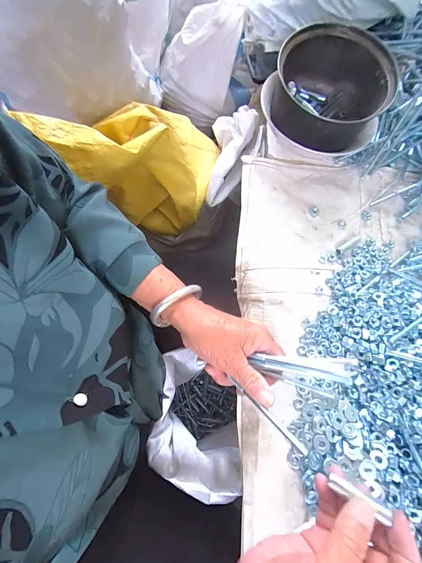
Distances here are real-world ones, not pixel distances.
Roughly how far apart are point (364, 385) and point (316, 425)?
83 mm

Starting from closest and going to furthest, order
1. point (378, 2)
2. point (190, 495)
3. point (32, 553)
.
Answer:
point (32, 553) < point (190, 495) < point (378, 2)

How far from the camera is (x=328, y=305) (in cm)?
38.0

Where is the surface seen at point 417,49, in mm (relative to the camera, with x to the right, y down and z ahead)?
(372, -418, 473)

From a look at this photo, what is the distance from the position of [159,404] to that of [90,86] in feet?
1.743

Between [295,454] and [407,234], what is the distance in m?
0.387

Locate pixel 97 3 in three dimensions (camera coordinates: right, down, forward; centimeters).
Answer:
(-16.6, -40.7, 38.4)

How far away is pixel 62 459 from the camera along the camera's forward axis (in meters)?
0.209

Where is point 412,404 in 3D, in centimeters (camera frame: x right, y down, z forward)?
(24.4, 14.9, 31.8)

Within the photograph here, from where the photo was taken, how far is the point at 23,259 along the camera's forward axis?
0.202m

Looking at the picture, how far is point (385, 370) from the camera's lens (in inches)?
13.27

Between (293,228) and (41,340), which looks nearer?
(41,340)

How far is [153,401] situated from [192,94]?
2.387 ft

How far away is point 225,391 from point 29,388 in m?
0.553

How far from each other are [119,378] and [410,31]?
795 millimetres

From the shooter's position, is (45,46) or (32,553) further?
(45,46)

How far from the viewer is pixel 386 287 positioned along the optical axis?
15.40 inches

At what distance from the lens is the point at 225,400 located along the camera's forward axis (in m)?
0.686

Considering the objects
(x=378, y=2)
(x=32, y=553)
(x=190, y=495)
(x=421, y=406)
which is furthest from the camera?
(x=378, y=2)

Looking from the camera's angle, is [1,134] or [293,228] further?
[293,228]

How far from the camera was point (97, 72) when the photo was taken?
43.6 centimetres

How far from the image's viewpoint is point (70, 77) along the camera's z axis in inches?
16.88

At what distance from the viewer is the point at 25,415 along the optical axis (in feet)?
0.585
